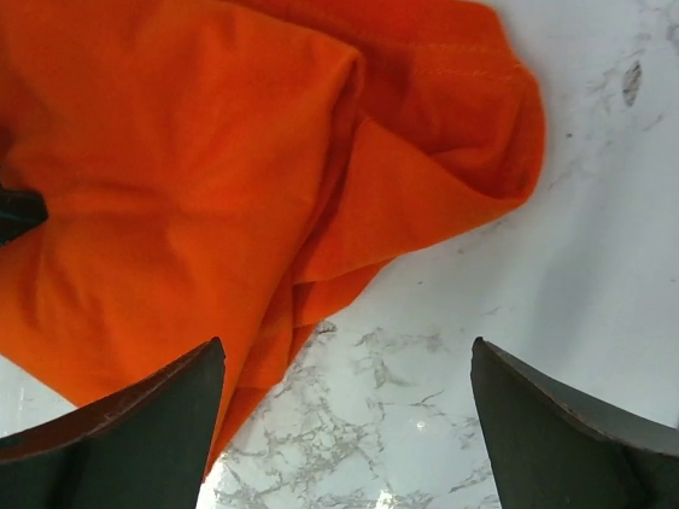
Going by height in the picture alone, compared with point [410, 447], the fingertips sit higher.
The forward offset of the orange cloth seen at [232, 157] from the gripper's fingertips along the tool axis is 7.6 cm.
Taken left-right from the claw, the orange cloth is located 4.4 cm left.
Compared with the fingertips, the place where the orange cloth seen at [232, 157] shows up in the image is higher.
